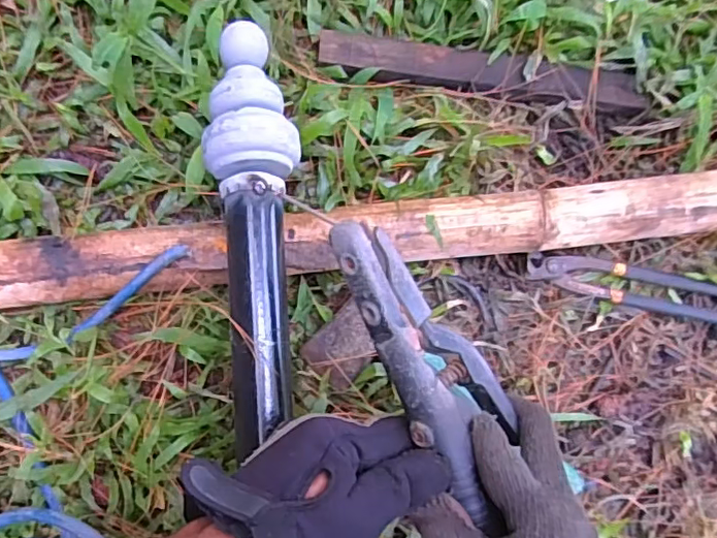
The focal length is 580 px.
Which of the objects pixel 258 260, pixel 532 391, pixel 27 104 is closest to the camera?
pixel 258 260

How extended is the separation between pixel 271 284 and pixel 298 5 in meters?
0.288

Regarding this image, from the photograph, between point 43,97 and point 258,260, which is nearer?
point 258,260

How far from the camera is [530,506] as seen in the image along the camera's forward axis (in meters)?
0.335

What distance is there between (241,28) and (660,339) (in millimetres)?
485

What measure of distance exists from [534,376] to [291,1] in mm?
415

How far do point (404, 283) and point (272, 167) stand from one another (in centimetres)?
14.6

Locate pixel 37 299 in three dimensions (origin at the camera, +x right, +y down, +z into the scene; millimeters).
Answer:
(-268, 26, 452)

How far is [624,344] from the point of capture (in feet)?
1.970

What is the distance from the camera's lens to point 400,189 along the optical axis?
0.572 m

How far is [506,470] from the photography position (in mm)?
352

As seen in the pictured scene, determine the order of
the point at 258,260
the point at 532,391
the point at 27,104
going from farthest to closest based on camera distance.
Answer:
the point at 532,391 > the point at 27,104 > the point at 258,260

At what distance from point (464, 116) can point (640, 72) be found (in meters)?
0.167

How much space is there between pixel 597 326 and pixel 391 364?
302 mm

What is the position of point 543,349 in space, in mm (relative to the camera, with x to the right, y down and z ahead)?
(168, 79, 573)

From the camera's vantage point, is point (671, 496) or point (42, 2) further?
point (671, 496)

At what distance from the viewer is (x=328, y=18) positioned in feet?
1.886

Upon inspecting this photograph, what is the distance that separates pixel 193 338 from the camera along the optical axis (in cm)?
46.4

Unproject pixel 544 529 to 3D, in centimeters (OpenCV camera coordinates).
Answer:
(9.9, 14.4, 32.5)

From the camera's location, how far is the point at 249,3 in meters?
0.528

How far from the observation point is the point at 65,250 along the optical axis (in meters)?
0.452

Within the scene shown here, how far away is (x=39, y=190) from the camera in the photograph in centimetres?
47.9
